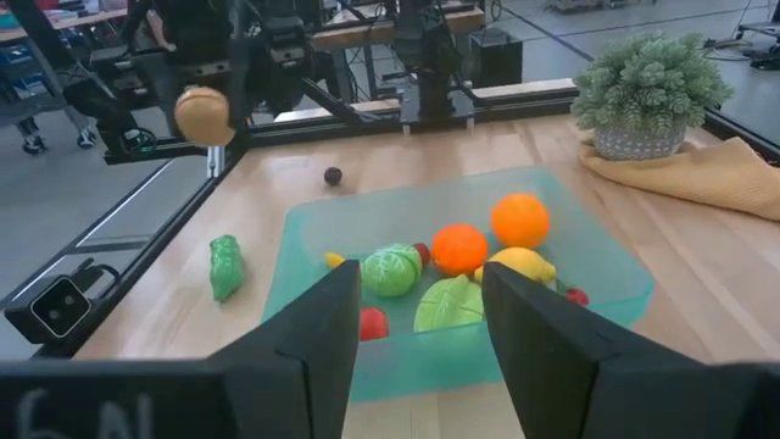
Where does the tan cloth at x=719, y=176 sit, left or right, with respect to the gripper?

Right, as far as I can tell.

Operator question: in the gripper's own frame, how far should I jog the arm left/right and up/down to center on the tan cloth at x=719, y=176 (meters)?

You'd move 0.326m to the right and 0.046m down.

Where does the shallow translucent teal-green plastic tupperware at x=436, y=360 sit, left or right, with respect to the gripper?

Right, as far as I can tell.

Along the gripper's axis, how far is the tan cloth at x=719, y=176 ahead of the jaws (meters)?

It's 0.292m.

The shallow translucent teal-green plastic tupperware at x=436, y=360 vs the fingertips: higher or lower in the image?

In the image, the shallow translucent teal-green plastic tupperware at x=436, y=360 appears lower than the fingertips.

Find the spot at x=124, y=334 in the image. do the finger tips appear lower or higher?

The finger tips are higher in the image.

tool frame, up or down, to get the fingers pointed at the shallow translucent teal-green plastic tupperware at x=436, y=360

The gripper should go down.

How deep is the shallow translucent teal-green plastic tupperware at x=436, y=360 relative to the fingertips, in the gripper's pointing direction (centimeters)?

11.1cm ahead.

